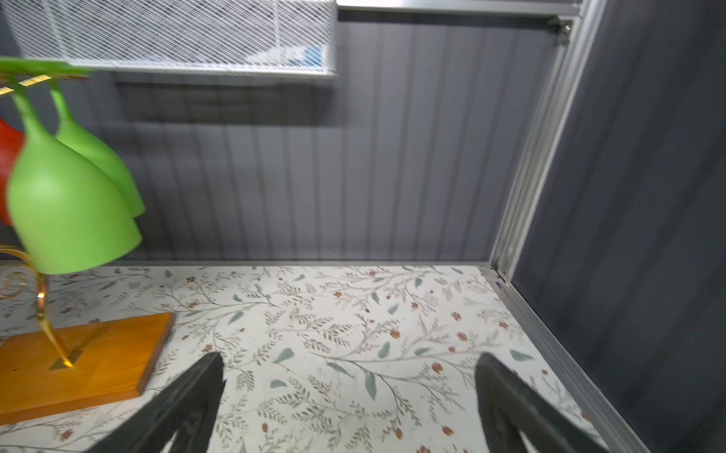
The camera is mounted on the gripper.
[request] How far does the camera sit from pixel [296, 298]? Tell me briefly.
[reply] About 476 mm.
[request] Which of pixel [607, 234] and pixel [324, 196] is at the greater distance from the camera? Tell me briefly.
[reply] Pixel [324, 196], I'd say.
[request] How far back from the lens is pixel [463, 146]? Tell me briefly.
[reply] The camera is 499 mm from pixel [463, 146].
